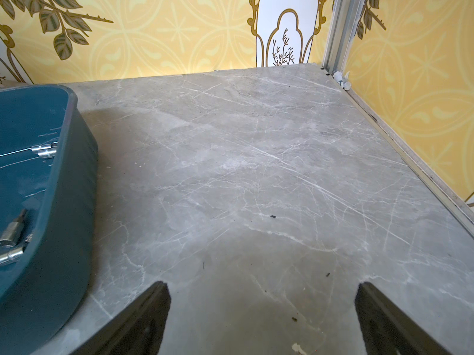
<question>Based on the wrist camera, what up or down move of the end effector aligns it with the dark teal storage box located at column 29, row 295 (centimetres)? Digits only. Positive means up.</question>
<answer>-0.7</answer>
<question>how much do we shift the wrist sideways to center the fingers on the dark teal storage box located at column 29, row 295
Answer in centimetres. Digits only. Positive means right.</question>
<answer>-11.8</answer>
